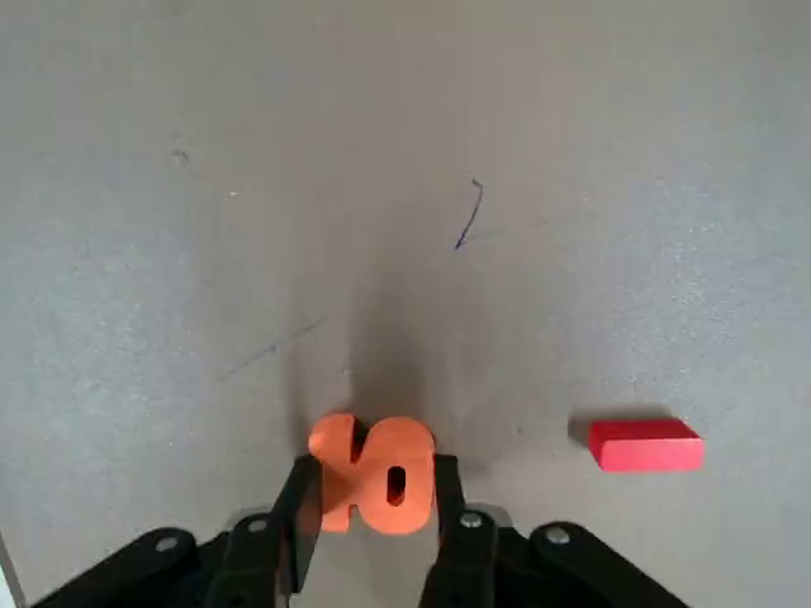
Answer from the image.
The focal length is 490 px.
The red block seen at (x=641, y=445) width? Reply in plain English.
I'd estimate 1.7 centimetres.
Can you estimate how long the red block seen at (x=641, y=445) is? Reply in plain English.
3.4 centimetres, roughly.
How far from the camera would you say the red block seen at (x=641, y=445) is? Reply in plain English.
Its depth is about 15.3 centimetres.
